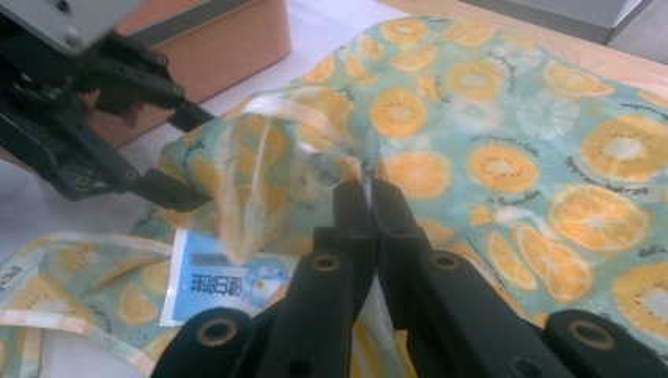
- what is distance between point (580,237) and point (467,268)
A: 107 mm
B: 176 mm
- B
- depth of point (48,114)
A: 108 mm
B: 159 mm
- B
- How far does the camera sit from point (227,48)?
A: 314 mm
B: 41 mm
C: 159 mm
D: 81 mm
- A
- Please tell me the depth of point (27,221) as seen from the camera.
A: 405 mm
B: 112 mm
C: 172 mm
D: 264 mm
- D
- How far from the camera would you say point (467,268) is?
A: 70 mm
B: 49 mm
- A
